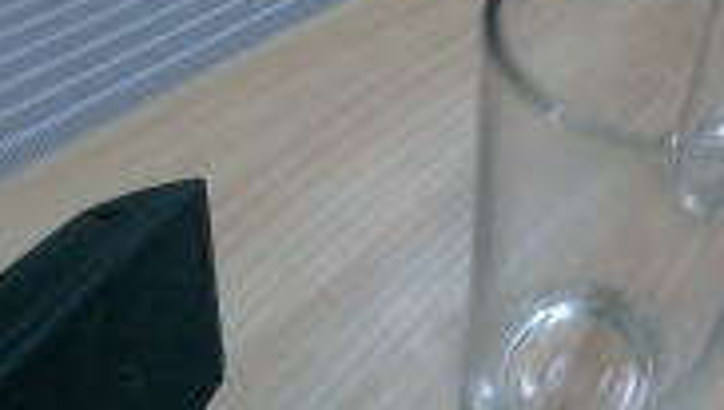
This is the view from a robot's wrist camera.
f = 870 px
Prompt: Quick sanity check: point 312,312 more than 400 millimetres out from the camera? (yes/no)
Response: no

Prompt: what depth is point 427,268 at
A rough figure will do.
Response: In this image, the depth of point 427,268 is roughly 246 millimetres.

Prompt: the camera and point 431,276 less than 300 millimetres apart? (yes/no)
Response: yes

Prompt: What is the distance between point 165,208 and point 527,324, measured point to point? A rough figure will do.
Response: Point 527,324 lies at a distance from point 165,208 of about 96 millimetres.

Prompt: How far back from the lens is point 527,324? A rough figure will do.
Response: In this image, the depth of point 527,324 is roughly 168 millimetres.

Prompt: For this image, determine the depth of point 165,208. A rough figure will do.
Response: The range from the camera to point 165,208 is 90 millimetres.

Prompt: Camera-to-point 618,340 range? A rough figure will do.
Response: Point 618,340 has a depth from the camera of 159 millimetres.

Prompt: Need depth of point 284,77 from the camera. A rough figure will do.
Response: Seen from the camera, point 284,77 lies at a depth of 306 millimetres.

